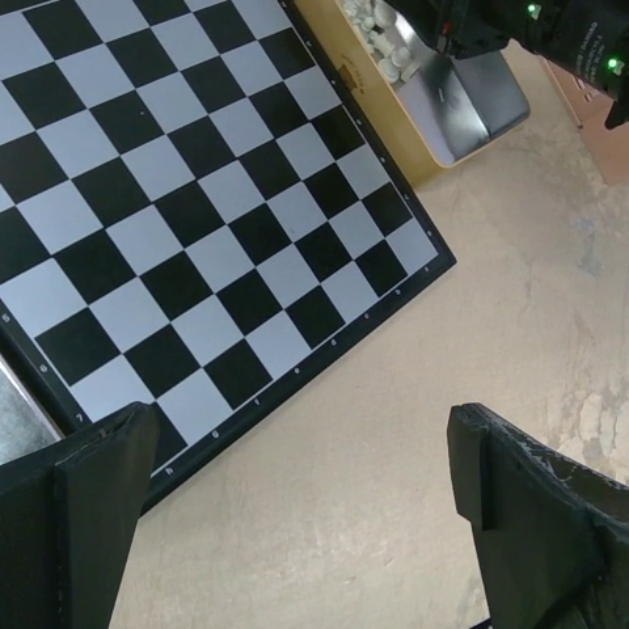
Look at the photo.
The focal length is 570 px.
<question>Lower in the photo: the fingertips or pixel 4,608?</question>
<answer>pixel 4,608</answer>
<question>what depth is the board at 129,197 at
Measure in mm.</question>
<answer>approximately 323 mm</answer>
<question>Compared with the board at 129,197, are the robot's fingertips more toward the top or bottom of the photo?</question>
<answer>bottom</answer>
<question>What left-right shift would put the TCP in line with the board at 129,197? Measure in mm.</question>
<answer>113 mm left</answer>
